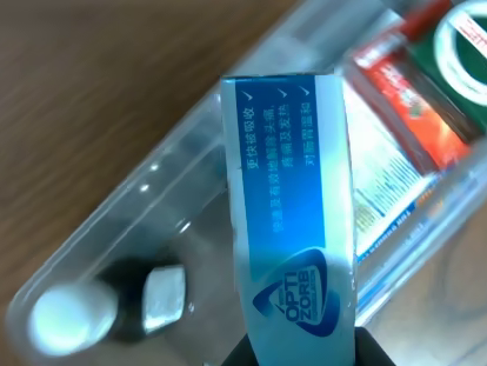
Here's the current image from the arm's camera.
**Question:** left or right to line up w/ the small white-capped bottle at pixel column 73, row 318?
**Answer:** left

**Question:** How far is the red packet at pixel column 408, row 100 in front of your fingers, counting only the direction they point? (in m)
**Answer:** 0.159 m

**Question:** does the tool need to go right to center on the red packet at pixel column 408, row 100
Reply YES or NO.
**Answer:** YES

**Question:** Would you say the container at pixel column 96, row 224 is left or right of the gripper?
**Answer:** left

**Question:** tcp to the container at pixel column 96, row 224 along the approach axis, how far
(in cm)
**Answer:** 10.6 cm

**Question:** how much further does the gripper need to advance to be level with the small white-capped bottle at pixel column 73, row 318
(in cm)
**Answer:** 5.9 cm

